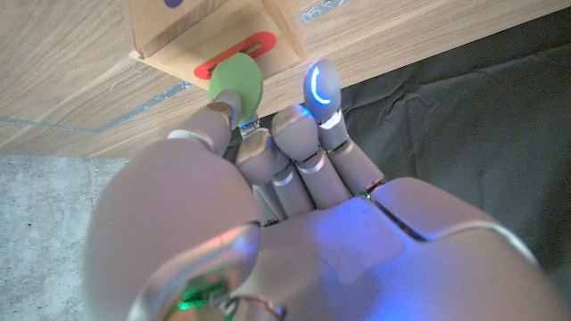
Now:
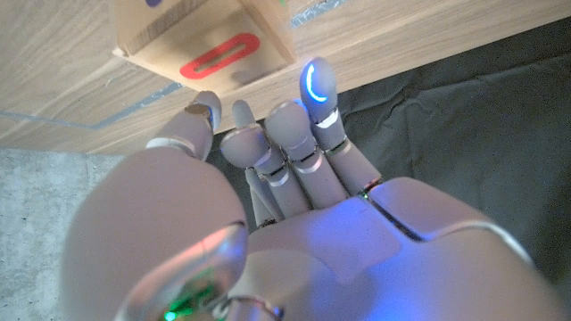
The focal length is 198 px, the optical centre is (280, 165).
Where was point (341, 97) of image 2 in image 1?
[343, 93]
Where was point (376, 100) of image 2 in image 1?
[377, 95]
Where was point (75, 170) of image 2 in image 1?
[77, 175]
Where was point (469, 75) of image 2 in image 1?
[469, 68]
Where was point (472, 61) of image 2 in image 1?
[471, 55]
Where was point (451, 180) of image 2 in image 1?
[453, 172]
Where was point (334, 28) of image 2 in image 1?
[337, 25]
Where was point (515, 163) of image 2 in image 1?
[514, 154]
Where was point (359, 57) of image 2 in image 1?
[361, 53]
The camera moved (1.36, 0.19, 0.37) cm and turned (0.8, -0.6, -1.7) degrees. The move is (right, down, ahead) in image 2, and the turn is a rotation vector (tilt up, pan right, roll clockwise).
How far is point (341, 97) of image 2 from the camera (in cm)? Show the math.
Match in image 1: (343, 93)
Lens distortion: small, but non-square pixels can throw off triangulation
Depth ≈ 47.1 cm
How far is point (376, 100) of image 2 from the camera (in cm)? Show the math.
Match in image 1: (377, 95)
Lens distortion: small
Corrected for the turn = (377, 95) rotated by (-0.8, 0.6, 1.7) degrees = (381, 101)
Disparity in x = 381 − 376 = 5 px, too small to triangulate
Depth ≈ 44.5 cm
